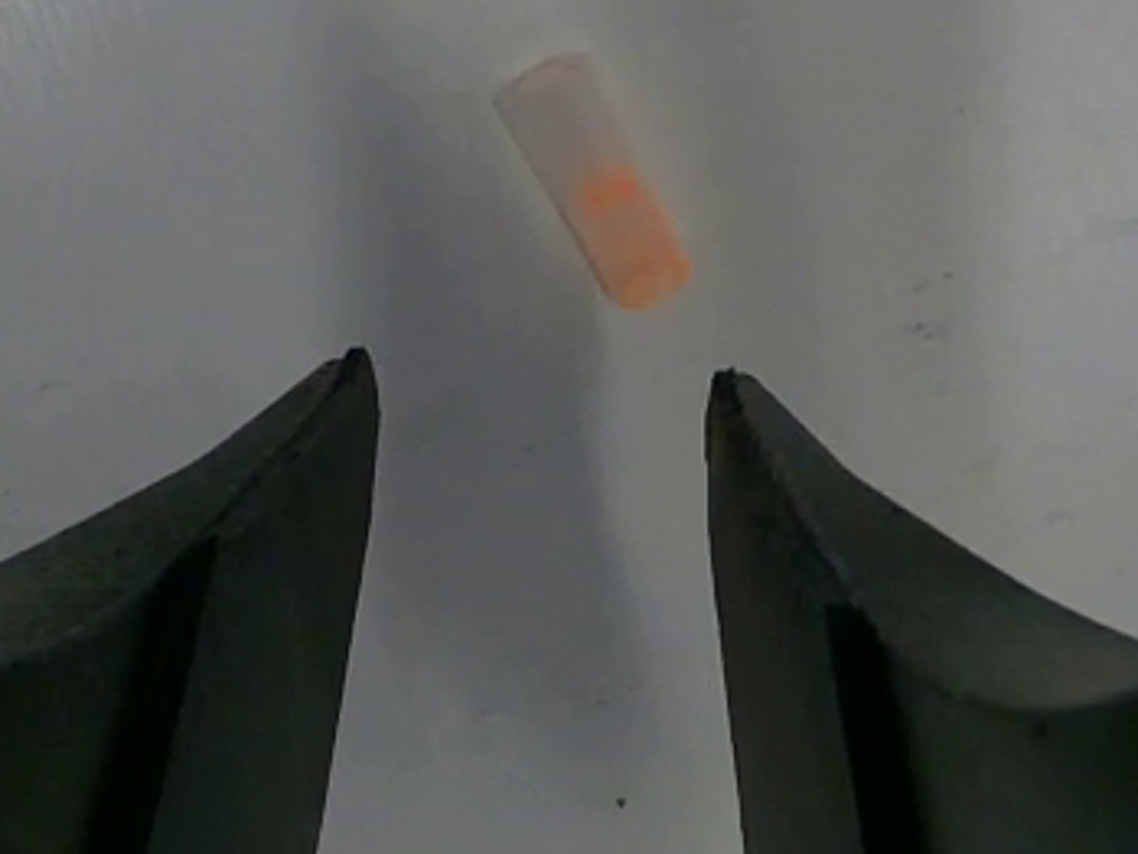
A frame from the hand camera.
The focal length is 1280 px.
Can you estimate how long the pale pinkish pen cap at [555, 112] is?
about 1.7 inches

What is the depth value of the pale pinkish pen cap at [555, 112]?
about 7.5 inches

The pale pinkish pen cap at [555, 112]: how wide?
about 0.5 inches

